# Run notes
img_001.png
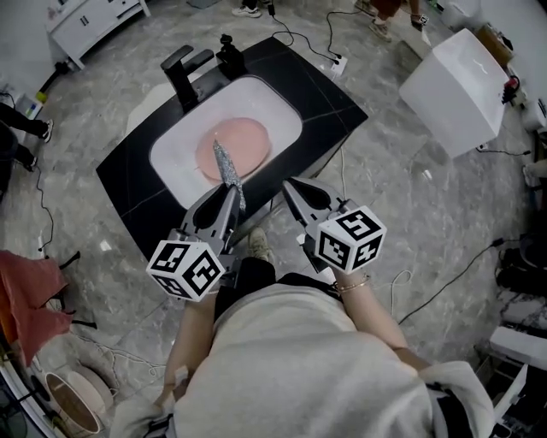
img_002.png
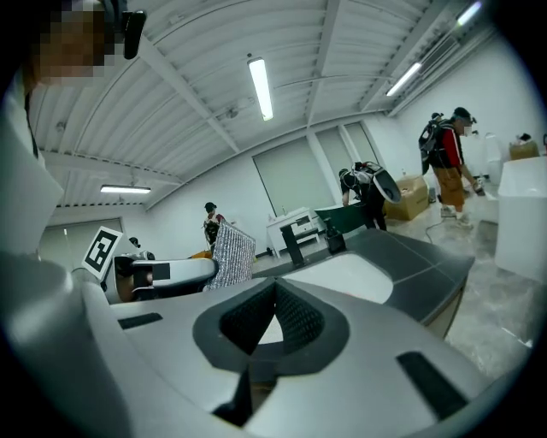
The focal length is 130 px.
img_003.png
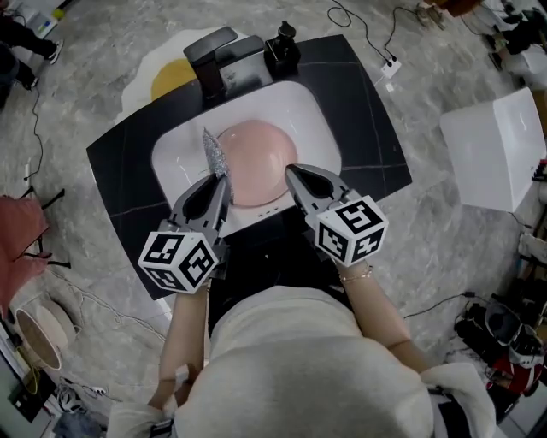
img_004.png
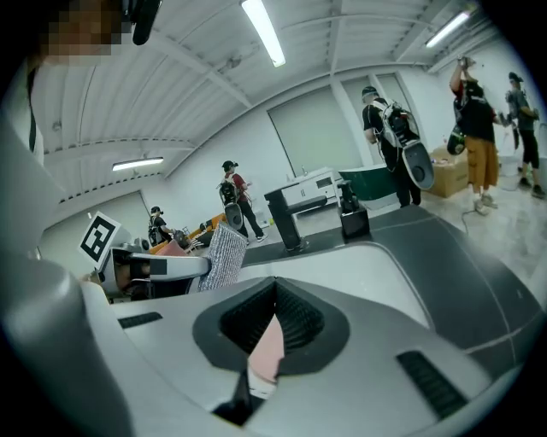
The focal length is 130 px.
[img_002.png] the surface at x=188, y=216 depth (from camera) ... 334cm
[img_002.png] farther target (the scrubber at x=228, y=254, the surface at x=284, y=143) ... the surface at x=284, y=143
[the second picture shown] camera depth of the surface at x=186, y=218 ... 335cm
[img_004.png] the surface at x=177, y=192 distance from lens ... 377cm
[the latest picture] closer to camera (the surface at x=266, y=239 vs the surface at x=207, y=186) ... the surface at x=266, y=239
